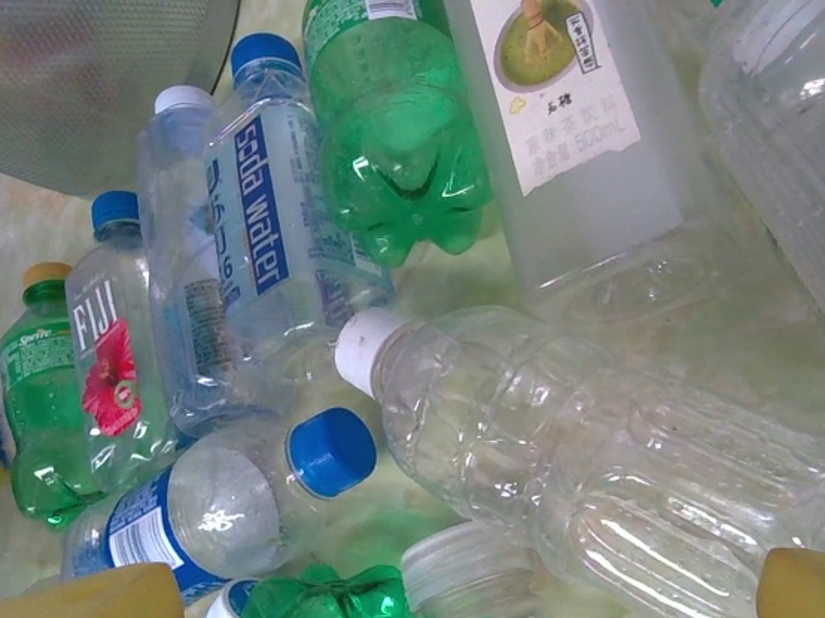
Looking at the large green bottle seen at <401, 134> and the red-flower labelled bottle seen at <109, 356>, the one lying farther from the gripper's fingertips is the red-flower labelled bottle.
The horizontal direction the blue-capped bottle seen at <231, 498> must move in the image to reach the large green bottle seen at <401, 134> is right.
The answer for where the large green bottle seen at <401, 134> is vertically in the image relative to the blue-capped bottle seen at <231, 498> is up.
